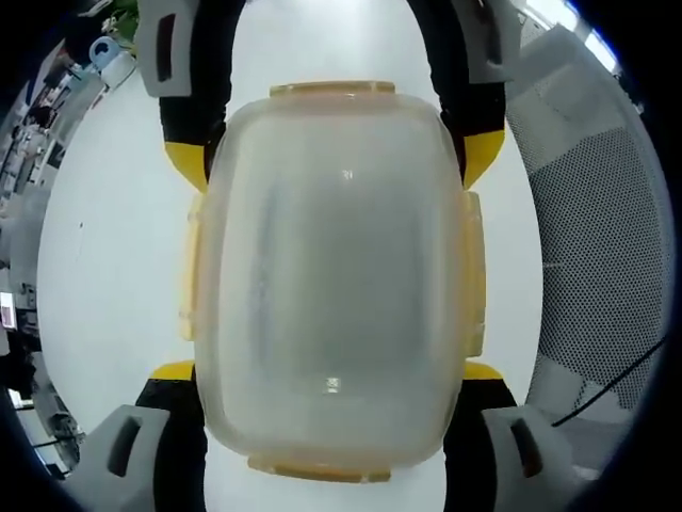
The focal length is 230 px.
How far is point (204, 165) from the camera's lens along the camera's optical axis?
0.082 m

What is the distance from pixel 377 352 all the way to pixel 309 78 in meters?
0.243

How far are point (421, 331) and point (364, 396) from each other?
0.028m

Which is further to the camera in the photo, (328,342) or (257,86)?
(257,86)

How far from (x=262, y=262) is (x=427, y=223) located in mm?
57

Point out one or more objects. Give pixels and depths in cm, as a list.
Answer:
- lidded container [333, 277]: 7.0 cm

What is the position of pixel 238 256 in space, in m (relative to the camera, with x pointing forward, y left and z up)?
(0.074, 0.034, 0.001)

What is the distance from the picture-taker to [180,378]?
2.46 inches

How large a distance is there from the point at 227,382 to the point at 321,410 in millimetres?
35

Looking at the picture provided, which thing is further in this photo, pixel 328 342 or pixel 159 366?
pixel 159 366

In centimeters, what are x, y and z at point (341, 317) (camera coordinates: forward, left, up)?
(6.8, -0.2, -1.8)

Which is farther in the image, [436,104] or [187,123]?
[436,104]

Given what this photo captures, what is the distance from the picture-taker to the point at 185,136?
0.065 meters

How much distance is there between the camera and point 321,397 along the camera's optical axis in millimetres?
63

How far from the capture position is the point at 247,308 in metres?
0.070

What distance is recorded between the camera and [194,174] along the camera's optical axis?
8.4 centimetres

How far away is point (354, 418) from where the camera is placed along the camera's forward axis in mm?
61

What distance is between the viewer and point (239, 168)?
7.8 centimetres
